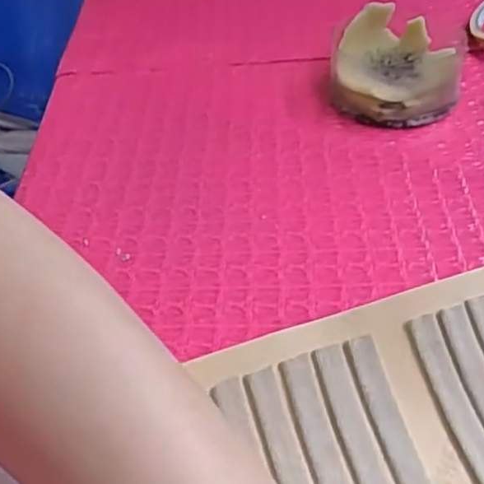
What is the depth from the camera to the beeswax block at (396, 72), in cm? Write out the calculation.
Edges: (329, 65), (462, 65)
True span across the line of sight ≈ 9.7 cm
Span in pixels = 462 - 329 = 133 px
Focal length ≈ 660 px
Distance = focal length · true span / span in pixels = 660 · 9.7 / 133 = 48.1 cm
